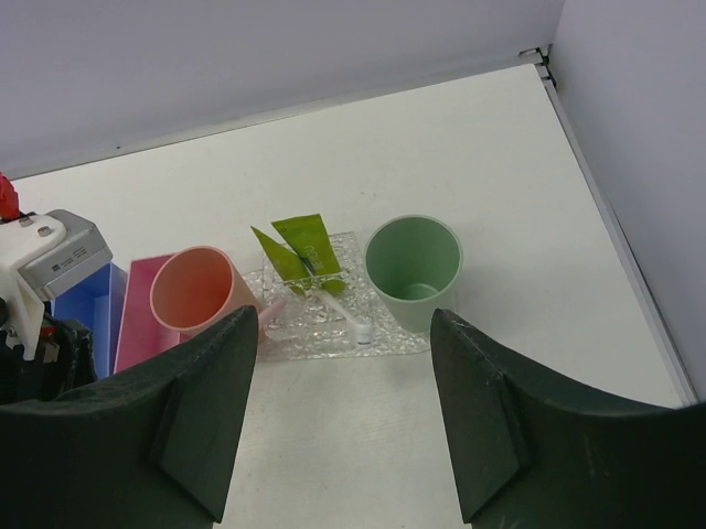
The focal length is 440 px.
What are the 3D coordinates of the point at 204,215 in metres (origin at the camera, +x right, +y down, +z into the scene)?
(-0.207, -0.067, 0.614)

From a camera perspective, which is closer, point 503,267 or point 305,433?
point 305,433

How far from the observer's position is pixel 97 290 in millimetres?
564

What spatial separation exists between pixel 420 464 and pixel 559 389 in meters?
0.39

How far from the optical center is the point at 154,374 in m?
0.09

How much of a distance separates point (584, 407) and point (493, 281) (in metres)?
0.45

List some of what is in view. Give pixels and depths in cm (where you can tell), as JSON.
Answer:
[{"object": "green cup", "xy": [414, 265], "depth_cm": 46.9}, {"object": "clear bumpy tray", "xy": [380, 336]}, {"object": "white toothbrush", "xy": [338, 305], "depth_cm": 51.3}, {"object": "pink cup", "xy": [199, 288], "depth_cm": 47.0}]

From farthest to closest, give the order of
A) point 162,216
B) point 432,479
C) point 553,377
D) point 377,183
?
point 162,216 > point 377,183 > point 432,479 > point 553,377

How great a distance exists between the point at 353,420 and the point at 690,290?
14.36 inches

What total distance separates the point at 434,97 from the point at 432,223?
31.3 cm

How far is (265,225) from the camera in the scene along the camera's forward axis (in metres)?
0.59

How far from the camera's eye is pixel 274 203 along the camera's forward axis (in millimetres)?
600

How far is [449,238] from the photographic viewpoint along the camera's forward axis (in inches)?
15.36

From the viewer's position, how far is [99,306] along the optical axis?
57.3 cm

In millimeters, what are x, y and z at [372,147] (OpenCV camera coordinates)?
(30, -163, 610)

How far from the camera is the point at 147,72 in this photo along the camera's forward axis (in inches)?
24.28

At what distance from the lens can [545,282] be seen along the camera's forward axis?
0.48 metres

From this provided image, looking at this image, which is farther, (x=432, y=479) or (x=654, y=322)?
(x=654, y=322)
